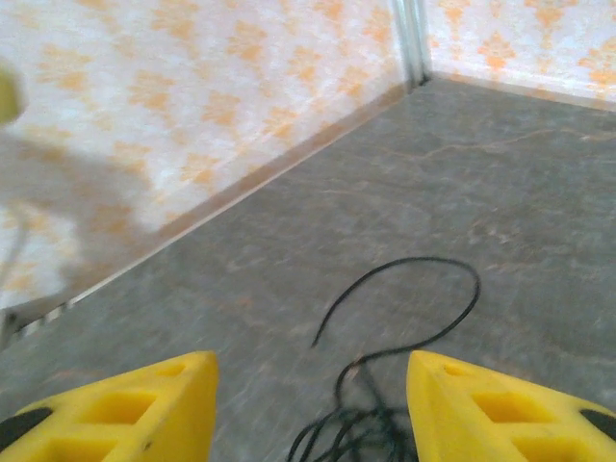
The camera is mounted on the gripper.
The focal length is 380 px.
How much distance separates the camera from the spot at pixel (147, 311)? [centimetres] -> 41 cm
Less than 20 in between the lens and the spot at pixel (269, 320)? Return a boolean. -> true
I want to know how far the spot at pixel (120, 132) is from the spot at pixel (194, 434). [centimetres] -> 50 cm
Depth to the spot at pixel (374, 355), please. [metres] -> 0.28 m
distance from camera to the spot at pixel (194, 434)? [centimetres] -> 8 cm
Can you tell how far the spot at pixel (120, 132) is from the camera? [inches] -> 19 in
